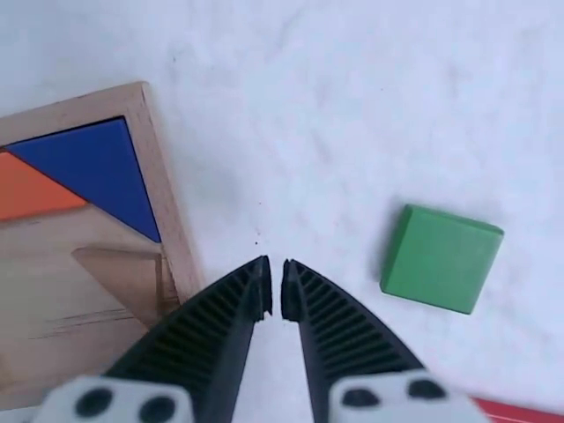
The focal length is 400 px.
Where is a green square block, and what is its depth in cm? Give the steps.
Pixel: (441, 256)
Endpoints: (427, 304), (452, 214)
Size in the image = sqrt((452 - 427)**2 + (304 - 214)**2) = 93 px
True size ~ 3.6 cm
Depth = focal length * true size / size in the image = 400 * 3.6 / 93 = 15.5 cm
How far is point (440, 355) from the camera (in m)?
0.169
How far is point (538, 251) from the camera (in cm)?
15.5
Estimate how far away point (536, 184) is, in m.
0.148
